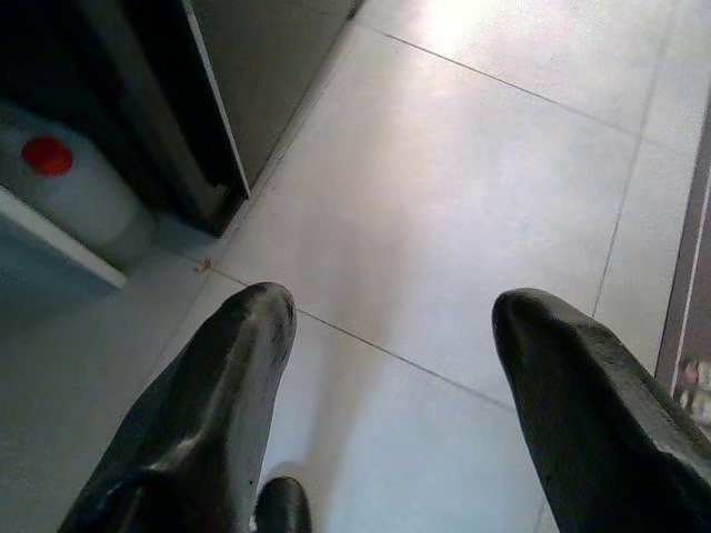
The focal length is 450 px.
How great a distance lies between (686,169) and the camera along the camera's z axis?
86.4 cm

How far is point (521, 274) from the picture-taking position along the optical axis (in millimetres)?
778

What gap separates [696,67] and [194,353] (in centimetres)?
123.2

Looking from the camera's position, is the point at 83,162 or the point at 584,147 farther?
the point at 584,147

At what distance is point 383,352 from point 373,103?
1.573 feet

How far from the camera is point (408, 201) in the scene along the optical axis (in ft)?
2.67

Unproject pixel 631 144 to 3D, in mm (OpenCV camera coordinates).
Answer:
(545, -229, 876)

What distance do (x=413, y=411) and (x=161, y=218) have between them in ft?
1.72

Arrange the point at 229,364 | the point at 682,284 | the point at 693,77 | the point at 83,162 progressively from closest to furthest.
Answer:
the point at 229,364 < the point at 83,162 < the point at 682,284 < the point at 693,77

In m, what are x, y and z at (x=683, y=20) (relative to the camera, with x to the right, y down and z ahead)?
(0.731, -0.535, 0.993)

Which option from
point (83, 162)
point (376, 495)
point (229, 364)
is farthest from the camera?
point (376, 495)

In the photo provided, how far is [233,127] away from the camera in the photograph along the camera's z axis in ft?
1.85

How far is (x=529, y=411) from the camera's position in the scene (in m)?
0.09

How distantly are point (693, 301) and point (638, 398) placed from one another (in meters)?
0.90

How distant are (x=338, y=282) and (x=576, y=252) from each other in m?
0.43

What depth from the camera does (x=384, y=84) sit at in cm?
88.7

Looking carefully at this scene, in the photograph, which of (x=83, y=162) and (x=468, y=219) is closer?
(x=83, y=162)

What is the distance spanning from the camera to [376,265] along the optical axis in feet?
2.52

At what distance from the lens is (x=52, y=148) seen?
1.619 feet

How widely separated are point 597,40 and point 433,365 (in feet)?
2.60

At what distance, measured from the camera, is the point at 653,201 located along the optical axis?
33.02 inches

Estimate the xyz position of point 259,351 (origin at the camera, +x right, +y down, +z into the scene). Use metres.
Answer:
(-0.016, 0.015, 0.076)

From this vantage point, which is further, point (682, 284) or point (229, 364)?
point (682, 284)
